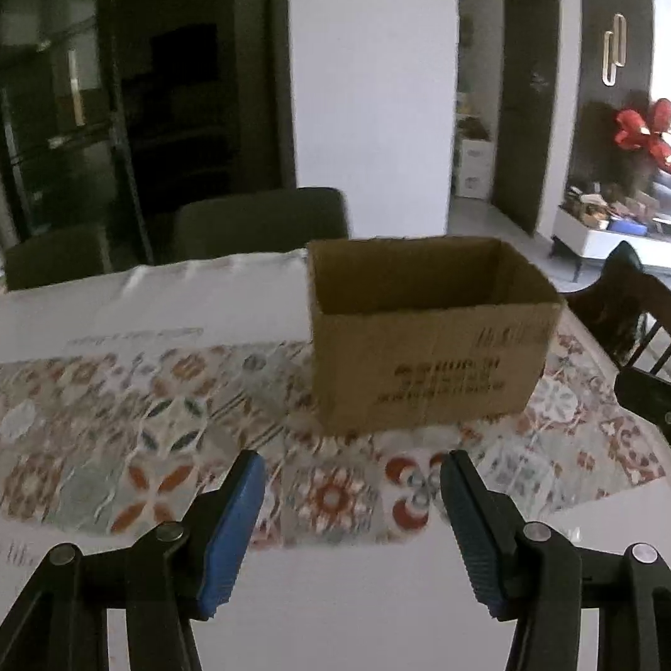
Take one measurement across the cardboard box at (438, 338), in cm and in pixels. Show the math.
Actual size ≈ 20.3 cm
Edge pixels: (432, 238), (443, 423)
Size in pixels = √((443 − 432)² + (423 − 238)²) = 185 px
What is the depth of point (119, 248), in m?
1.508
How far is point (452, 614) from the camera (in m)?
0.249
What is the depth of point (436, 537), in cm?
30.4
